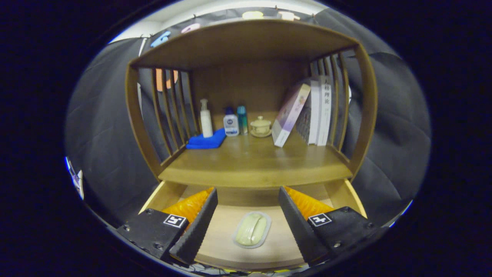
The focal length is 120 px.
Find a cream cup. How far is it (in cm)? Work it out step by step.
Pixel: (261, 126)
Edge pixels: (250, 126), (270, 126)
Size in the image = 270 - 250 = 20 px
Physical size ≈ 7.9 cm
Depth = focal length × physical size / size in the image = 120 × 7.9 / 20 = 47.4 cm
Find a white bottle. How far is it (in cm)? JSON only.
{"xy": [206, 120], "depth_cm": 49.3}
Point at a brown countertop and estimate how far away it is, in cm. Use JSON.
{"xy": [253, 166], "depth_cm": 31.3}
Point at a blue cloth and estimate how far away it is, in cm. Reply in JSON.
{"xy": [206, 141], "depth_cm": 43.6}
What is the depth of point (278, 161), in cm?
32.5
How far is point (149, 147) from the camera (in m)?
0.25
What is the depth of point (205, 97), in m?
0.49
